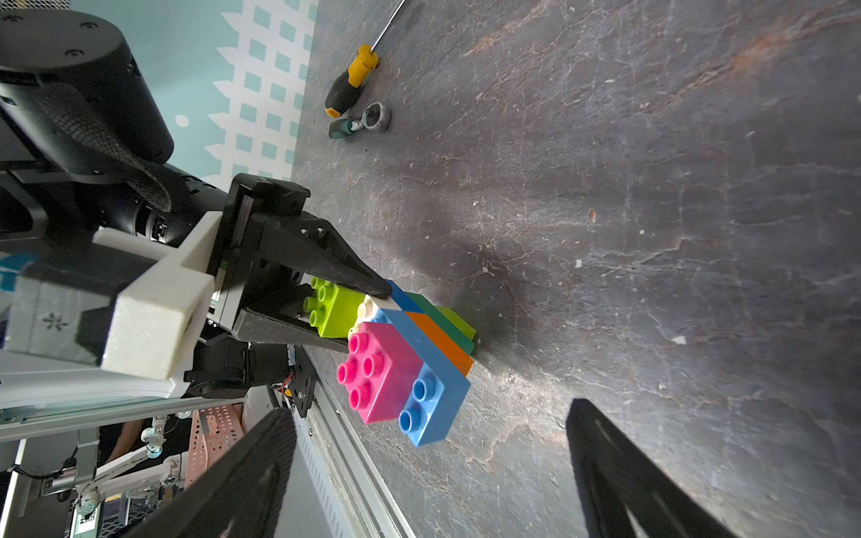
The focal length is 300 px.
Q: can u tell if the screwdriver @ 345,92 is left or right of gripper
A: Left
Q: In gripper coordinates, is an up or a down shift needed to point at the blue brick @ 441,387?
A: Down
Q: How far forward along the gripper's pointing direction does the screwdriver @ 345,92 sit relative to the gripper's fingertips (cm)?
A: 38.6 cm
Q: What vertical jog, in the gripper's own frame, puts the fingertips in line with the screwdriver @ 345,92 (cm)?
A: Up: 9.5 cm
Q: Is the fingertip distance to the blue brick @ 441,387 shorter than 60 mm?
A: Yes
